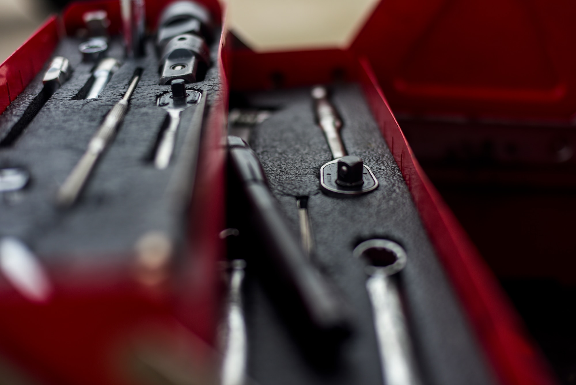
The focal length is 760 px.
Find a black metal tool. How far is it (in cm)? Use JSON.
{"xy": [286, 248], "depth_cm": 42.9}
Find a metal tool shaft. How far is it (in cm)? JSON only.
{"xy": [95, 148], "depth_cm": 46.3}
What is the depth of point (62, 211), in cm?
41.0
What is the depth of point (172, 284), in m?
0.364
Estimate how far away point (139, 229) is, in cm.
38.8
